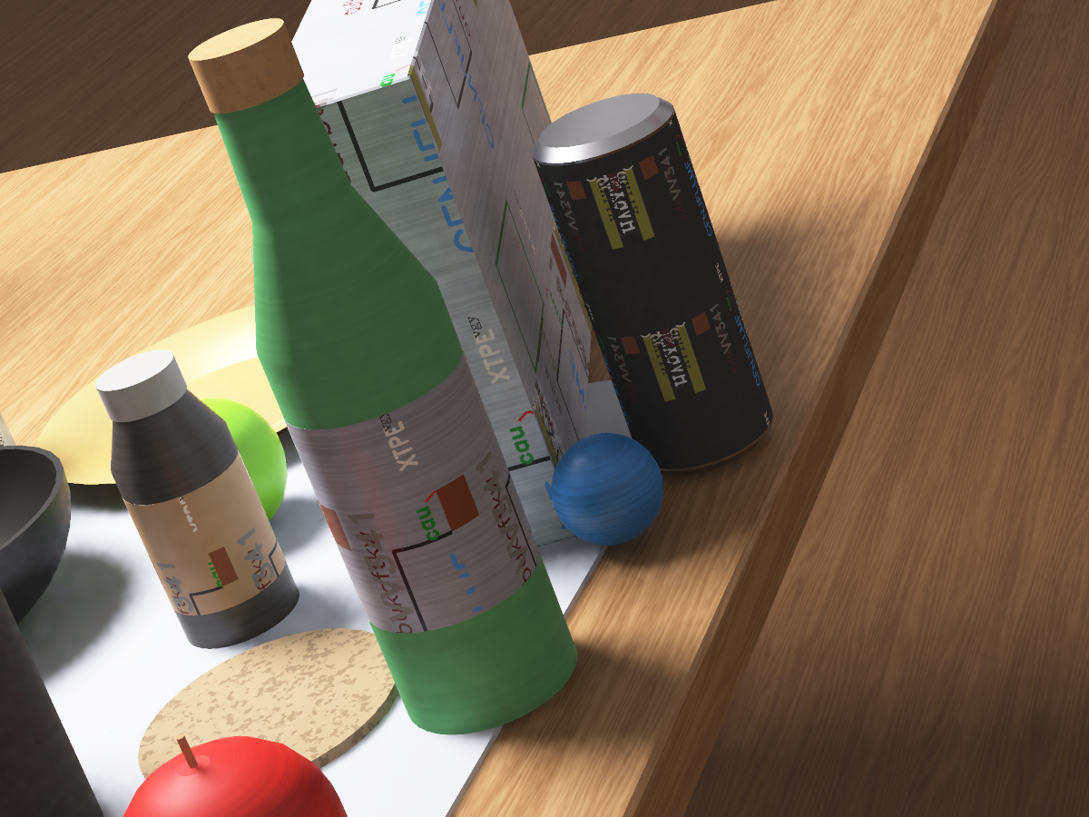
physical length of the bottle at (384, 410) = 0.235 m
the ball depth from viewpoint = 0.822 m
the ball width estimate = 0.039 m
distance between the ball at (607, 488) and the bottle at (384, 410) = 0.130 m
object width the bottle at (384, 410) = 0.059 m
